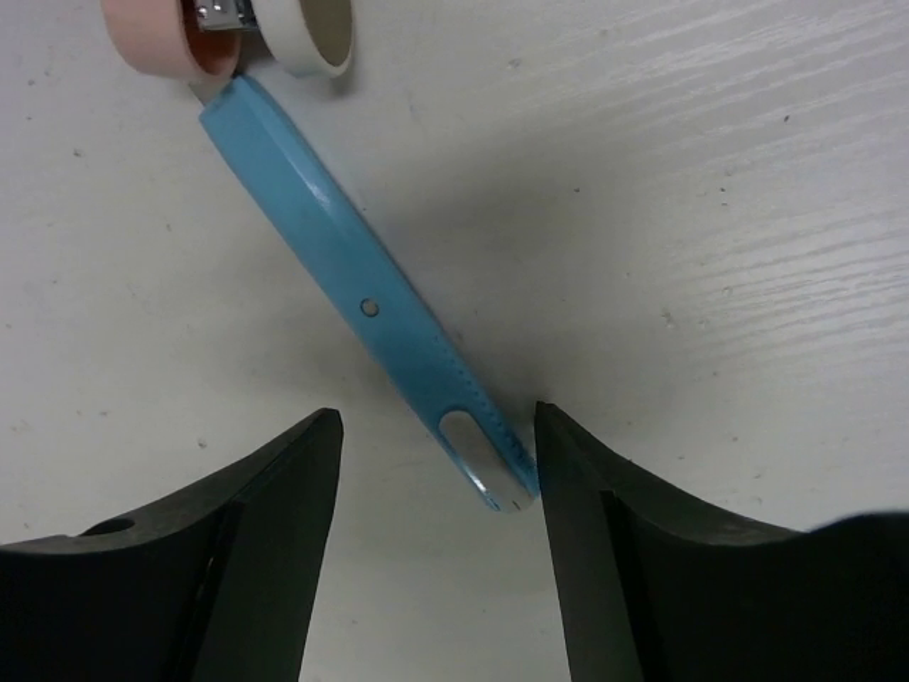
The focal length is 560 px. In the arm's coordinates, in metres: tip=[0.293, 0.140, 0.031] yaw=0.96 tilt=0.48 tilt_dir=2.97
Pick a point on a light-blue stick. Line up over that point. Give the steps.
Light-blue stick: pixel (348, 277)
Spot straight below the gripper: (437, 417)
Error right in the picture: about -0.020 m
Error up in the picture: about 0.039 m
Picture right, in the arm's axes = (cos(yaw), sin(yaw)) = (cos(0.96), sin(0.96)) = (0.574, 0.819)
Picture up, in the arm's axes = (-sin(yaw), cos(yaw)) = (-0.819, 0.574)
Move = error right * picture right + error up * picture up = -0.020 * (0.574, 0.819) + 0.039 * (-0.819, 0.574) = (-0.043, 0.006) m
Goal = tip + move = (0.293, 0.140) + (-0.043, 0.006) = (0.250, 0.146) m
Length of the move = sqrt((-0.043)^2 + 0.006^2) = 0.043 m
Lined up before moving (within 0.02 m)? 0.043 >= 0.02, so no
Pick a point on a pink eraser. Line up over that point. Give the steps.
Pink eraser: pixel (154, 34)
Spot straight below the gripper: (437, 417)
Error right in the picture: about -0.045 m
Error up in the picture: about 0.089 m
Picture right, in the arm's axes = (cos(yaw), sin(yaw)) = (cos(0.96), sin(0.96)) = (0.574, 0.819)
Picture up, in the arm's axes = (-sin(yaw), cos(yaw)) = (-0.819, 0.574)
Move = error right * picture right + error up * picture up = -0.045 * (0.574, 0.819) + 0.089 * (-0.819, 0.574) = (-0.099, 0.014) m
Goal = tip + move = (0.293, 0.140) + (-0.099, 0.014) = (0.194, 0.154) m
Length of the move = sqrt((-0.099)^2 + 0.014^2) = 0.100 m
Lined up before moving (within 0.02 m)? 0.100 >= 0.02, so no
